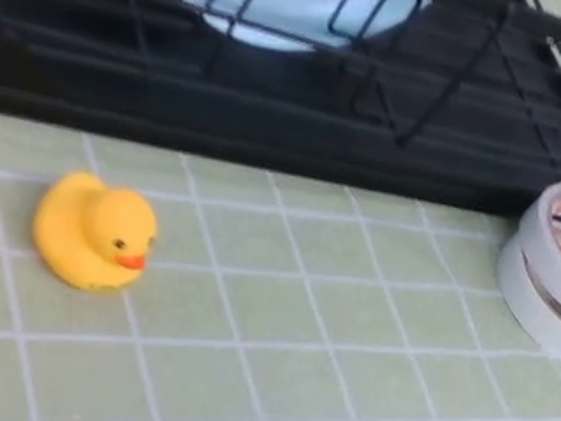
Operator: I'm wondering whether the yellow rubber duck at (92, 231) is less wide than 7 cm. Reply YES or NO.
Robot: YES
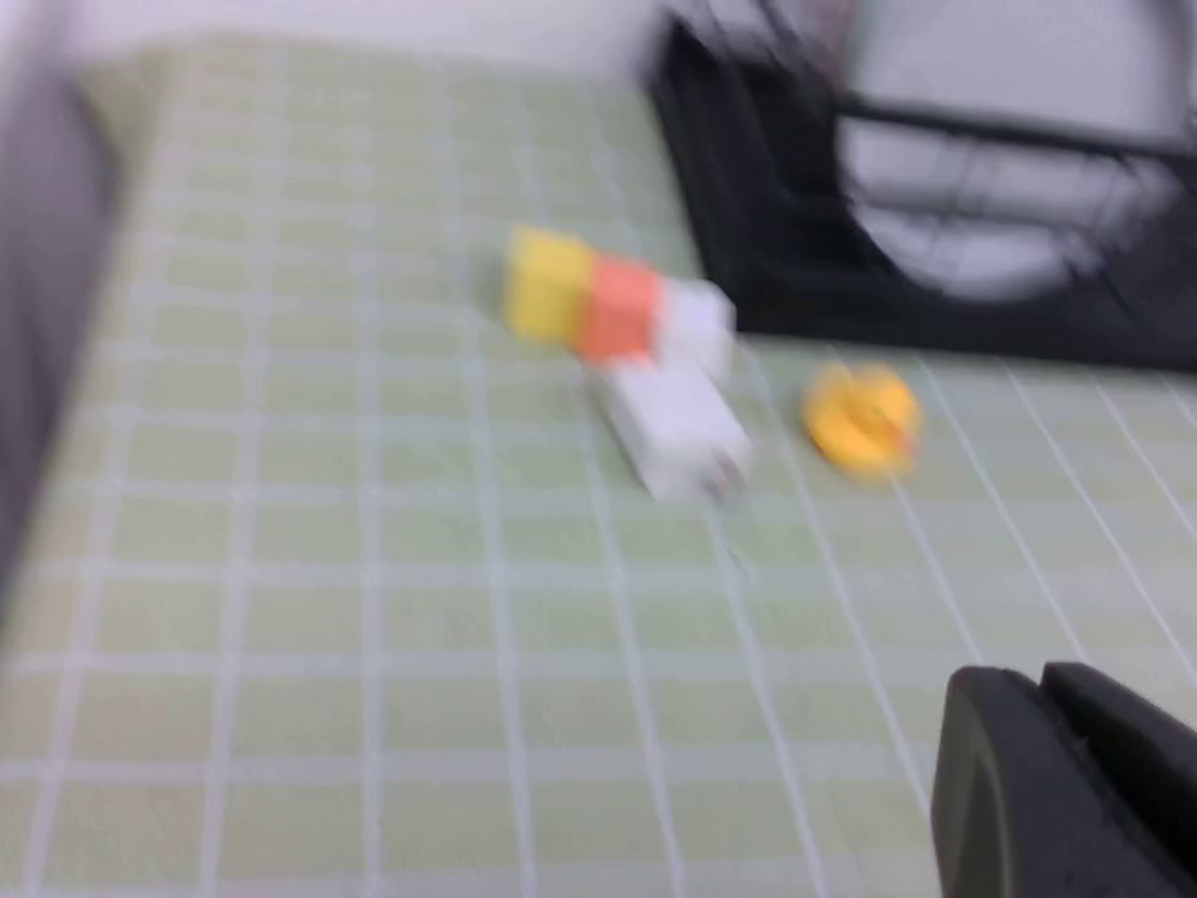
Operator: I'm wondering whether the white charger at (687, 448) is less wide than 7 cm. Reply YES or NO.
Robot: YES
